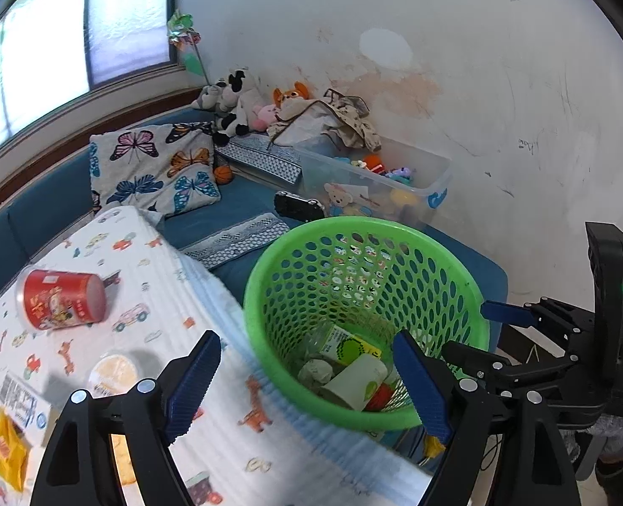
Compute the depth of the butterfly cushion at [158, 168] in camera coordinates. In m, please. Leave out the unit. 0.905
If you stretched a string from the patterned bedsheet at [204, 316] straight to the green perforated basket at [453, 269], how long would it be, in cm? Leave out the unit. 30.1
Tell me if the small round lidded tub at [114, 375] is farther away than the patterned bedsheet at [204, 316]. Nope
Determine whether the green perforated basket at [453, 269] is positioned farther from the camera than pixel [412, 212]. Nope
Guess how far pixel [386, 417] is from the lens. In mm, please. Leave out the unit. 169
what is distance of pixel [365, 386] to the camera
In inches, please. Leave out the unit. 12.5
